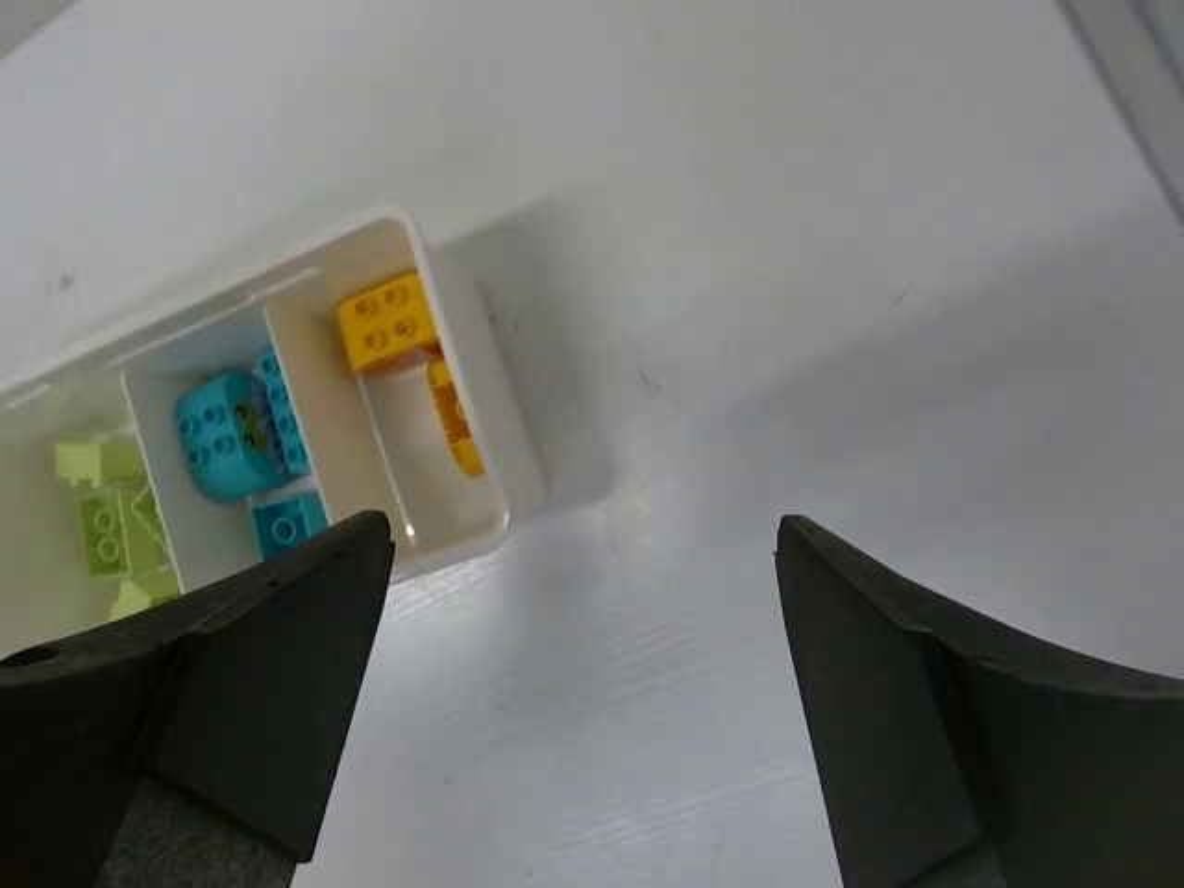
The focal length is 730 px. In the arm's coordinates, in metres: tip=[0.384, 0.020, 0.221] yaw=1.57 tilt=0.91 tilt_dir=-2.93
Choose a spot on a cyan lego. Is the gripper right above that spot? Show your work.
Cyan lego: pixel (224, 420)
Where the gripper would land: (709, 485)
Gap right in the picture ~ -0.231 m
Gap up in the picture ~ 0.030 m
Picture right, in the arm's axes = (cos(yaw), sin(yaw)) = (cos(1.57), sin(1.57)) = (0.001, 1.000)
Picture up, in the arm's axes = (-sin(yaw), cos(yaw)) = (-1.000, 0.001)
Move = gap right * picture right + gap up * picture up = -0.231 * (0.001, 1.000) + 0.030 * (-1.000, 0.001) = (-0.030, -0.231) m
Goal = tip + move = (0.384, 0.020) + (-0.030, -0.231) = (0.354, -0.211) m
Distance to move = sqrt((-0.030)**2 + (-0.231)**2) = 0.233 m
Lined up (within 0.02 m)? 0.233 >= 0.02, so no
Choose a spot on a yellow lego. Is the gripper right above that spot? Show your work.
Yellow lego: pixel (389, 328)
Where the gripper would land: (709, 485)
Gap right in the picture ~ -0.142 m
Gap up in the picture ~ 0.073 m
Picture right, in the arm's axes = (cos(yaw), sin(yaw)) = (cos(1.57), sin(1.57)) = (0.001, 1.000)
Picture up, in the arm's axes = (-sin(yaw), cos(yaw)) = (-1.000, 0.001)
Move = gap right * picture right + gap up * picture up = -0.142 * (0.001, 1.000) + 0.073 * (-1.000, 0.001) = (-0.073, -0.142) m
Goal = tip + move = (0.384, 0.020) + (-0.073, -0.142) = (0.311, -0.122) m
Distance to move = sqrt((-0.073)**2 + (-0.142)**2) = 0.160 m
Lined up (within 0.02 m)? 0.160 >= 0.02, so no
